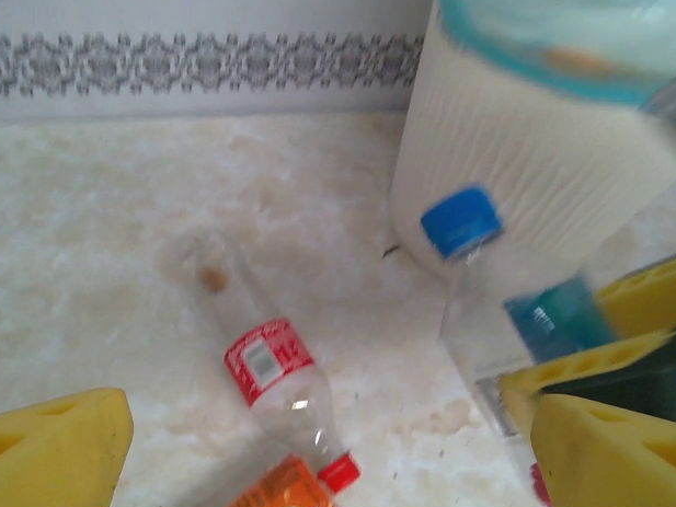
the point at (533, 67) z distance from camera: 25 cm
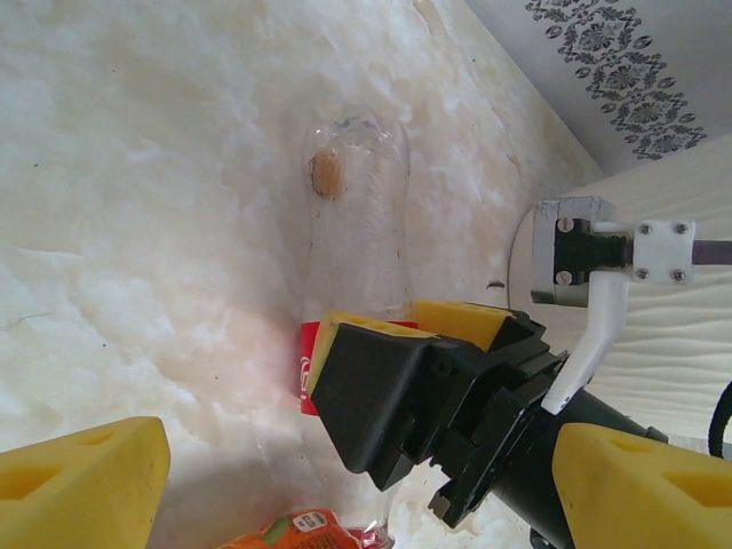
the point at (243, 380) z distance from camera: 23 cm
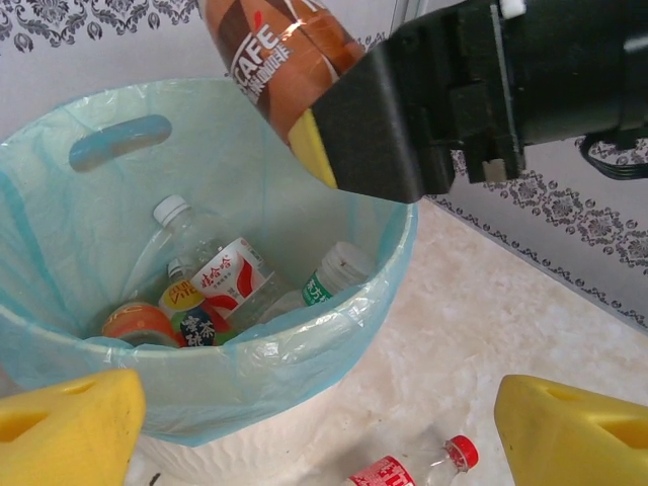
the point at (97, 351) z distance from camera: 16 cm
